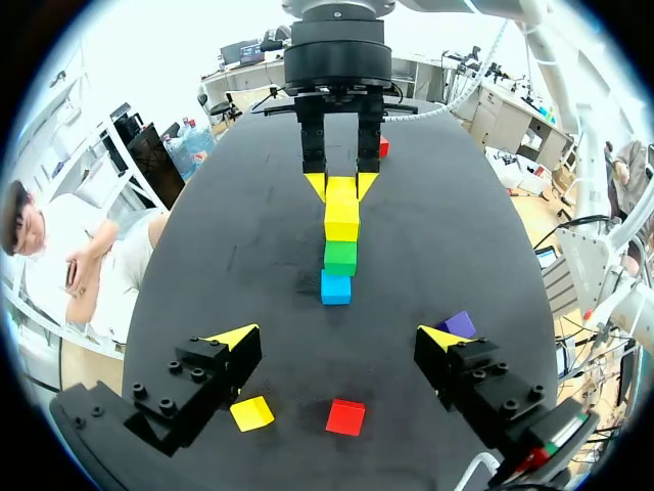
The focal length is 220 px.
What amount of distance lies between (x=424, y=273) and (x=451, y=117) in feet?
1.908

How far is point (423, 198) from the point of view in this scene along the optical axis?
32.4 cm

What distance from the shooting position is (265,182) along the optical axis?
35.3 cm

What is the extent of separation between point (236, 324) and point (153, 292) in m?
0.173

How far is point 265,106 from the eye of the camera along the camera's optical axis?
22.53 inches

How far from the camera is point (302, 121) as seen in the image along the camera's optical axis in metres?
0.166

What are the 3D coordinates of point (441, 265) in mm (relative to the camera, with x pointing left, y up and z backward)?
(-139, -20, -261)

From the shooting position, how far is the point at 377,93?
143mm

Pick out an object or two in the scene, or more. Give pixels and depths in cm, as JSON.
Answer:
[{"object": "yellow cube", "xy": [251, 412], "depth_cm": 15.1}]

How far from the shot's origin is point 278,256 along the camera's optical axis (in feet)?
0.902

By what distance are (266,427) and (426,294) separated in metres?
0.244

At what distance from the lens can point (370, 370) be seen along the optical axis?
7.86 inches

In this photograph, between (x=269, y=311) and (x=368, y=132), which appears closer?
(x=368, y=132)

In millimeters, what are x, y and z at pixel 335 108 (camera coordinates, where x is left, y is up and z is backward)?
(1, 118, -153)

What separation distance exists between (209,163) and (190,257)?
25.9cm

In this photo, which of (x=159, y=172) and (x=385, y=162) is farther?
(x=159, y=172)

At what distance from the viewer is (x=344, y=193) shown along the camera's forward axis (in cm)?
20.7

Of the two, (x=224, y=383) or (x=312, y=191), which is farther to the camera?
(x=312, y=191)
